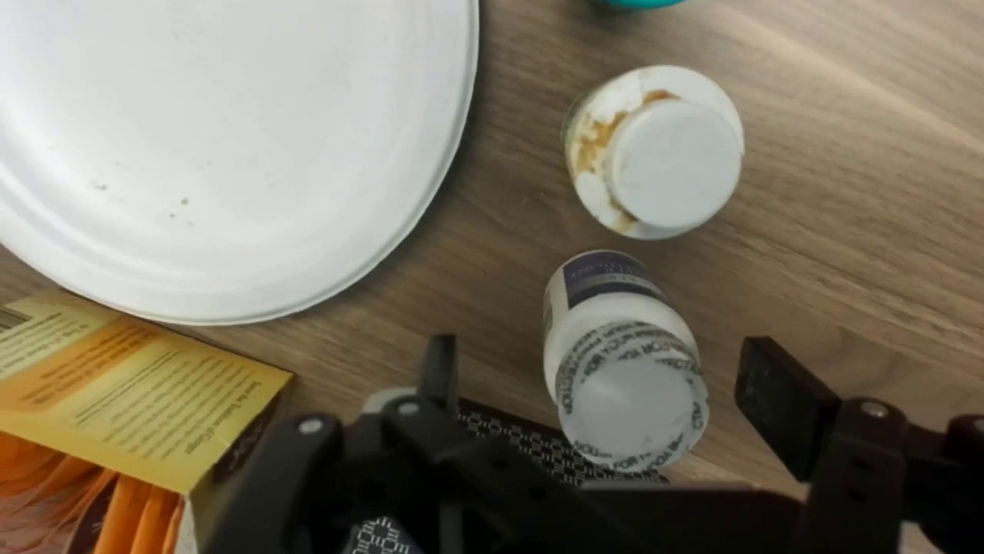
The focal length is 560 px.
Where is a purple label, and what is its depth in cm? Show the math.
Location: (603, 271)
Endpoints: (565, 280), (650, 276)
Size in the image = sqrt((650 - 565)**2 + (280 - 276)**2) = 85 px
Real size ~ 2.8 cm
Depth = focal length * real size / size in the image = 560 * 2.8 / 85 = 18.4 cm
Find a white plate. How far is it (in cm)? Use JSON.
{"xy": [231, 129], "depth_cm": 21.8}
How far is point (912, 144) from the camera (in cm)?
20.1
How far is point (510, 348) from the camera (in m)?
0.237
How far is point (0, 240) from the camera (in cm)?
22.0
